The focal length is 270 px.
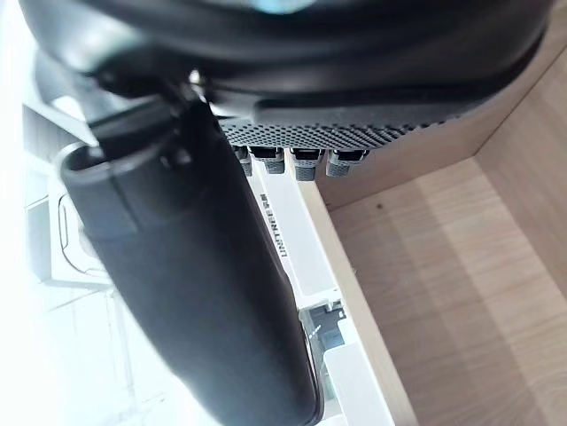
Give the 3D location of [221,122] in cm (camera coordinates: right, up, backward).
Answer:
(-1.5, 2.1, -6.1)

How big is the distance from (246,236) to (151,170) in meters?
0.024

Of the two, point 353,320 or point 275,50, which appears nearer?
point 275,50

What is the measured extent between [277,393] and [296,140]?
70 millimetres

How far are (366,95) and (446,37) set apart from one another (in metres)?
0.015

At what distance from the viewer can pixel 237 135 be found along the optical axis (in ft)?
0.229

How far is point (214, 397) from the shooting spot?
68 mm

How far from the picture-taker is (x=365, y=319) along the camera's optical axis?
8.28 inches

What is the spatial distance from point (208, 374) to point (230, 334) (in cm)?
1.3

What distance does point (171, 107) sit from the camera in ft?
0.153

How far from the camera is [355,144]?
81 mm

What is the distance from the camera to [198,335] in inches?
2.38

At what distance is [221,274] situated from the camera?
5.7 cm

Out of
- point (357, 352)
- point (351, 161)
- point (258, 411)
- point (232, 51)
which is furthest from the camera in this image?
point (357, 352)

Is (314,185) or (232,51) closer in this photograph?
(232,51)

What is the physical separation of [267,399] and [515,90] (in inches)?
19.38

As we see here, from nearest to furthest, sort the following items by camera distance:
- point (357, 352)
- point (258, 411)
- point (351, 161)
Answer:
point (258, 411) < point (351, 161) < point (357, 352)

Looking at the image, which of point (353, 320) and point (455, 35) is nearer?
point (455, 35)

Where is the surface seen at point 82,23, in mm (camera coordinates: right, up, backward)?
(-31, 29, -40)

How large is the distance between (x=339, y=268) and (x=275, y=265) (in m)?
0.163

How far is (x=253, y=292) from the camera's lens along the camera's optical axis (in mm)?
63

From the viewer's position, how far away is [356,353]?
8.28 inches

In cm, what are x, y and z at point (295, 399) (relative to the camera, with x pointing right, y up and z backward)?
(0.2, -5.3, -7.7)
